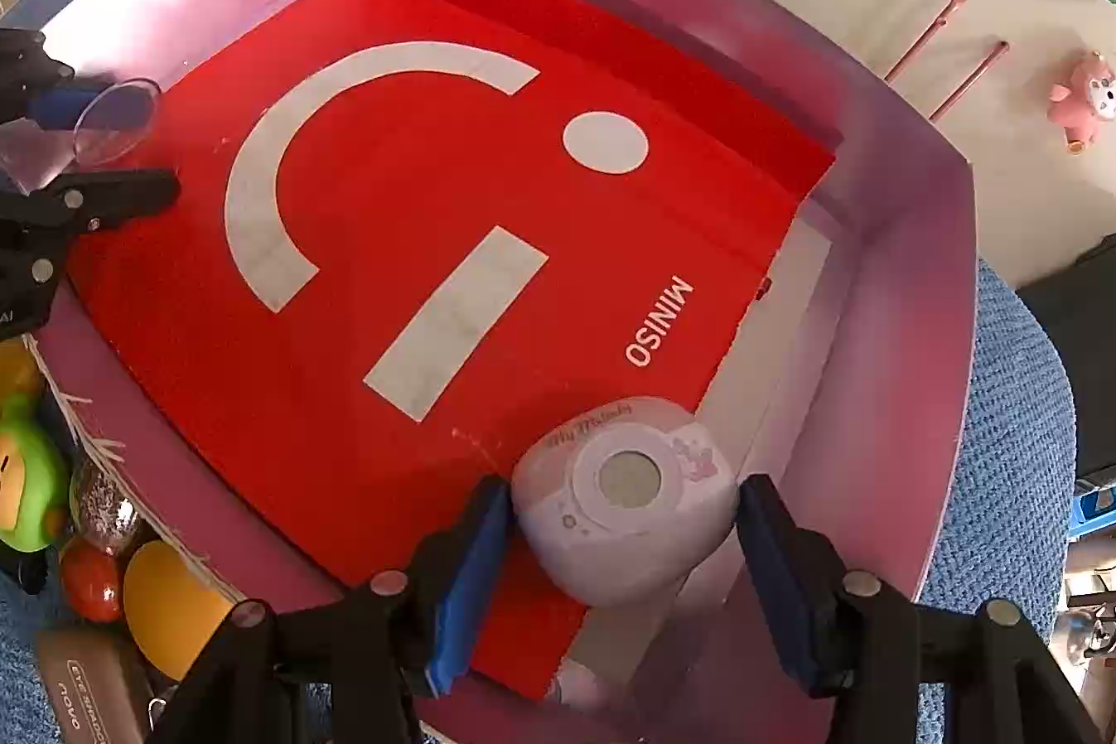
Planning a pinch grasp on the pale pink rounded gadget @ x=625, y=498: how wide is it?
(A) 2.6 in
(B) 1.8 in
(B) 1.8 in
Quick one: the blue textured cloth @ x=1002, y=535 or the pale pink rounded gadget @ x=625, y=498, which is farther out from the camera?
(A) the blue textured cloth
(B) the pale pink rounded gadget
(A) the blue textured cloth
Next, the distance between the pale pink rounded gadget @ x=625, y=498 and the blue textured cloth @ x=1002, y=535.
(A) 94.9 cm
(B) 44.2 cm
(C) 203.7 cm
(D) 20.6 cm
(D) 20.6 cm
